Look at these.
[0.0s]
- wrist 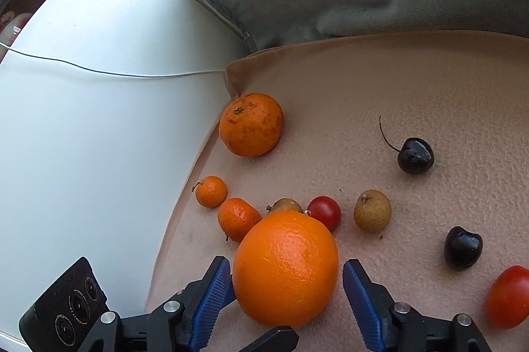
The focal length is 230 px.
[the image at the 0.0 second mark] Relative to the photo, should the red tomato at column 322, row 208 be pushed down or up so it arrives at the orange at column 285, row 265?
Down

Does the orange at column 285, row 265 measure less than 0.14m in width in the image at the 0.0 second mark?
Yes

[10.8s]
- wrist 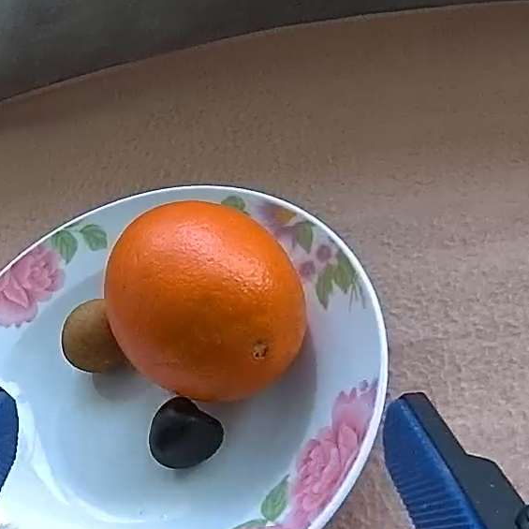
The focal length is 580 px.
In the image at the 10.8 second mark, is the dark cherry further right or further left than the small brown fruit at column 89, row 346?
Right

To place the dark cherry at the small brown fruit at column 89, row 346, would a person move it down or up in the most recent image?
Up

